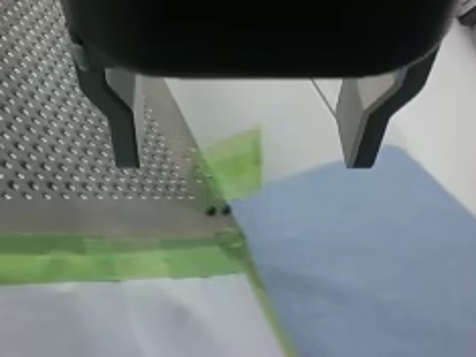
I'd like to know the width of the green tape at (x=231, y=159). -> 6.4 cm
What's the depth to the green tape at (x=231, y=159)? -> 74.8 cm
